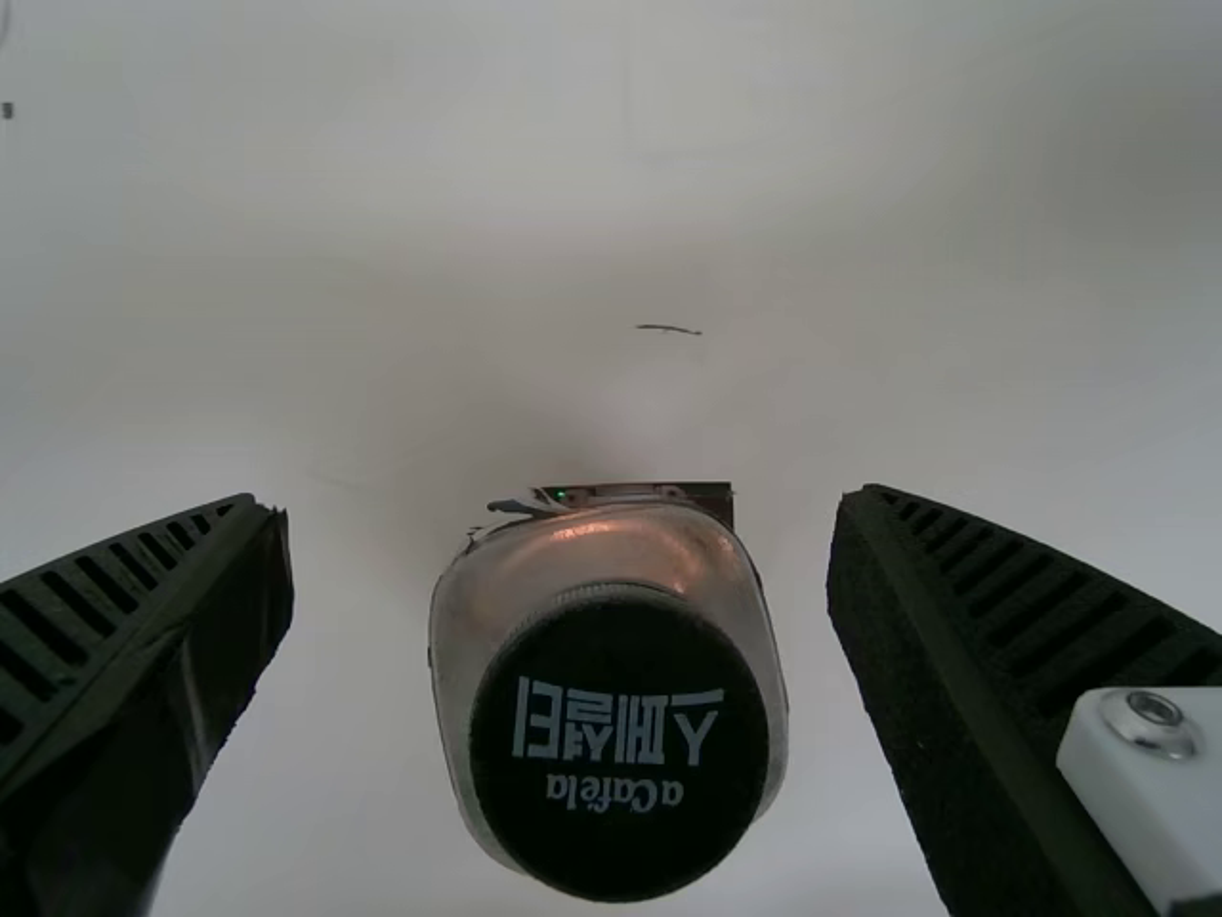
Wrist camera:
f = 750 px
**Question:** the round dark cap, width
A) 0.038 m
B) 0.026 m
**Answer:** A

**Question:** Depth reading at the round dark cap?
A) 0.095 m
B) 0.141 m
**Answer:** A

